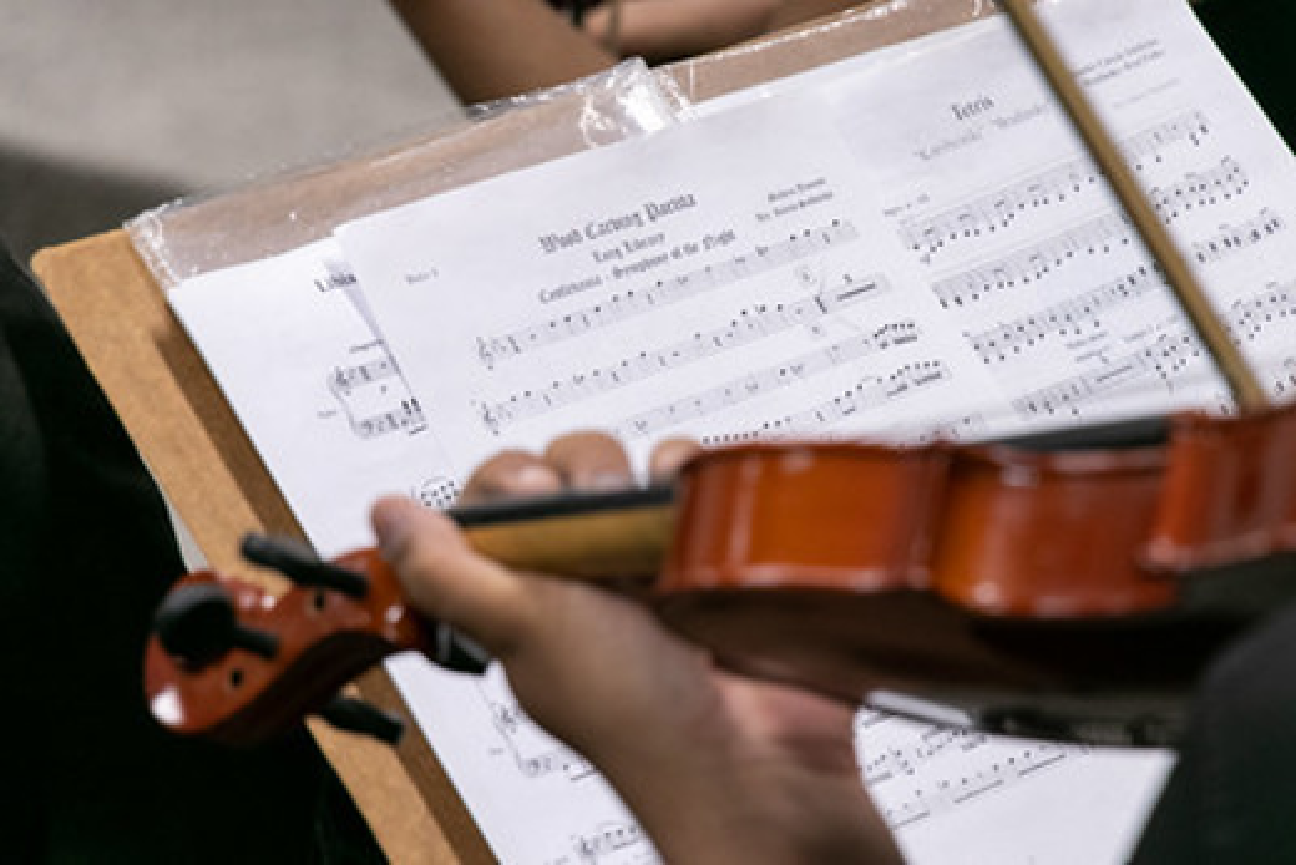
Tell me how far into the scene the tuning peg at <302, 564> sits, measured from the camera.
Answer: approximately 76 cm
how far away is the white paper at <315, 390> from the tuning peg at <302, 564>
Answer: approximately 15 cm
